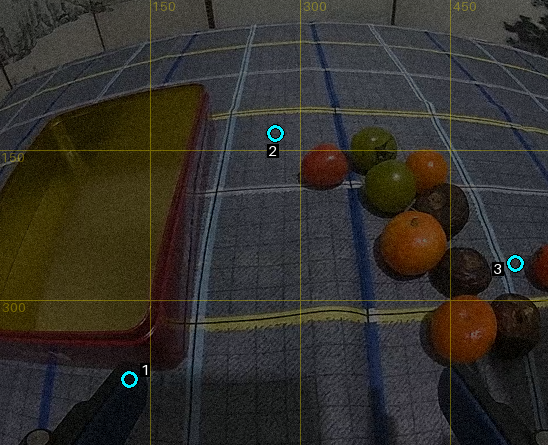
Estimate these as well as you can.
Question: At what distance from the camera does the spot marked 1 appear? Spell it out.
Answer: Three inches

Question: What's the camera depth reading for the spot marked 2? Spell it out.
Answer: Twelve inches

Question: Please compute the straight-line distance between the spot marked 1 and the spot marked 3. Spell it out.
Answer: Ten inches

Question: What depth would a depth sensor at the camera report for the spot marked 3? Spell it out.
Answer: Eight inches

